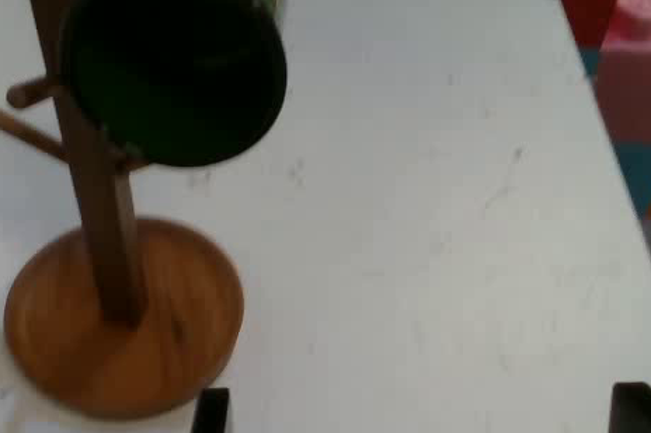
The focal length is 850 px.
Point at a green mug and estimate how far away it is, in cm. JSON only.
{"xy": [171, 58], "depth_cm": 38.8}
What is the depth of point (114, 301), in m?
0.50
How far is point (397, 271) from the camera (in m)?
0.56
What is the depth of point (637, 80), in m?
1.15
